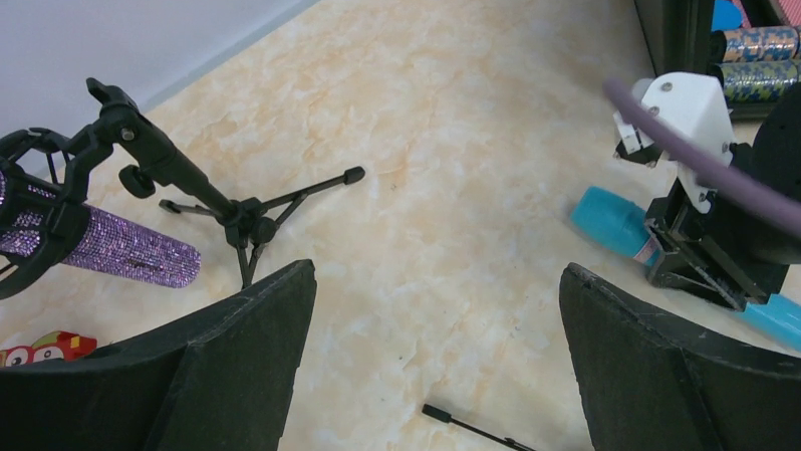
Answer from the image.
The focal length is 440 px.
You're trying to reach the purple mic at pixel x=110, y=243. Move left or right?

From what I can see, left.

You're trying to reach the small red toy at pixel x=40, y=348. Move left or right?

From what I can see, left.

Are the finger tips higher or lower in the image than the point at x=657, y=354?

In the image, the finger tips appear higher than the point at x=657, y=354.

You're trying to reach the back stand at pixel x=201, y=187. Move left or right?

From what I can see, left.

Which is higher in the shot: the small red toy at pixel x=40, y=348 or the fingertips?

In the shot, the fingertips appear higher than the small red toy at pixel x=40, y=348.

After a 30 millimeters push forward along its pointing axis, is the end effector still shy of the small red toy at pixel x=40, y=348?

Yes

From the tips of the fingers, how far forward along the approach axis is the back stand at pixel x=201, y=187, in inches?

4.9 inches along the approach axis.

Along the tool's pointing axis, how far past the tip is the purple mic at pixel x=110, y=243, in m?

0.082 meters.

